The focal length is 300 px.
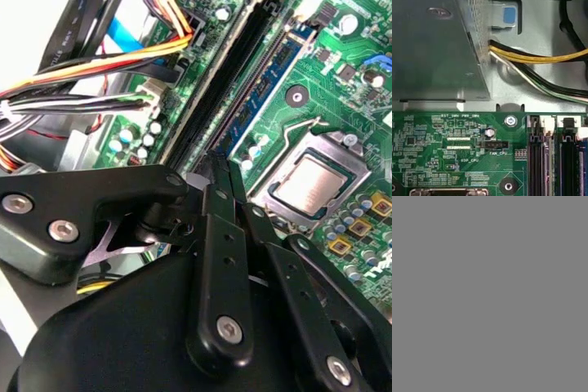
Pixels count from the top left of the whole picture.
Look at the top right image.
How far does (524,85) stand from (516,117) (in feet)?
0.086

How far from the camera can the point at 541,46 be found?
0.217 m

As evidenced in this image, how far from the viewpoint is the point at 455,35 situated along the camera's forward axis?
0.091 m

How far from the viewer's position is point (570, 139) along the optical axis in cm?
18.2

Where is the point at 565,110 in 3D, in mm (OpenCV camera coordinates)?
(53, 9, 204)

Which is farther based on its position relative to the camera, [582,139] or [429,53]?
[582,139]

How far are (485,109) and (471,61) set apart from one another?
0.094 m

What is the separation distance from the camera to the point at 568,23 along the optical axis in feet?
0.713

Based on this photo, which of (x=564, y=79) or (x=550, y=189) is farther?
(x=564, y=79)

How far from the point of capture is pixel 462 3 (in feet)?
0.243

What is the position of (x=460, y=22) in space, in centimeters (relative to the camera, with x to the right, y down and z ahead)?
(-0.7, -1.9, 8.1)

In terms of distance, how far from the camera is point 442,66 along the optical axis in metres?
0.125

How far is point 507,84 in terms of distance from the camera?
0.699 ft

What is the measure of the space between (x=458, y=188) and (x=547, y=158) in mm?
61

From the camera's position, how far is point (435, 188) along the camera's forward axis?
0.193m

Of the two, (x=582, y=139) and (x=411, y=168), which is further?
(x=411, y=168)

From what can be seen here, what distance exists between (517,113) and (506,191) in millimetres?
52

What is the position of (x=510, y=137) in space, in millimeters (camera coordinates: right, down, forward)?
(14, 26, 197)

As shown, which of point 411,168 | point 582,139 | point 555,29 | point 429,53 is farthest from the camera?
point 555,29

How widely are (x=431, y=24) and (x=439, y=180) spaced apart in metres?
0.134

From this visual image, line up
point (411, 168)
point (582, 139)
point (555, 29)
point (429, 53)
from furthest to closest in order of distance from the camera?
point (555, 29), point (411, 168), point (582, 139), point (429, 53)

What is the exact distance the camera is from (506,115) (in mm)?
200
